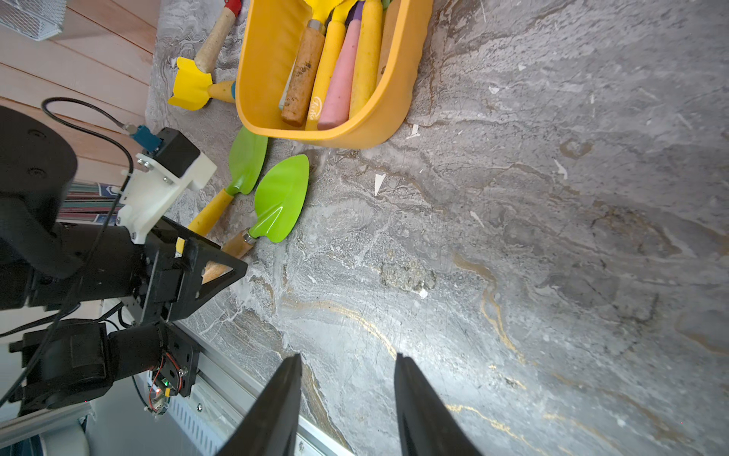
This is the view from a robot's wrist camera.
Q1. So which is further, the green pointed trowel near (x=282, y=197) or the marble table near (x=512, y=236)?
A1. the green pointed trowel

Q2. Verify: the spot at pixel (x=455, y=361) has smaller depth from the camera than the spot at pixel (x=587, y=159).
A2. no

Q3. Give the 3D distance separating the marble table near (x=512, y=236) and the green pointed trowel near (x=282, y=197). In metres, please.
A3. about 0.212 m

